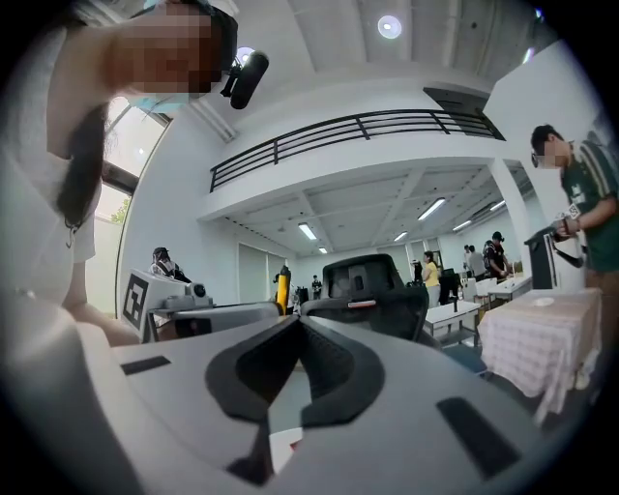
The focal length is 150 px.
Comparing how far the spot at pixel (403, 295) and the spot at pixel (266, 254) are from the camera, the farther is the spot at pixel (266, 254).
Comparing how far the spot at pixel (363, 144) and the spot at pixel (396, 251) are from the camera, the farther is the spot at pixel (396, 251).
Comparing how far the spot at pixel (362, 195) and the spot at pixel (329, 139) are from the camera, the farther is the spot at pixel (362, 195).
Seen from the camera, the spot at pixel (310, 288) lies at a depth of 4.60 m.
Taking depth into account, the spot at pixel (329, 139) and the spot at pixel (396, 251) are 3.94 m apart.
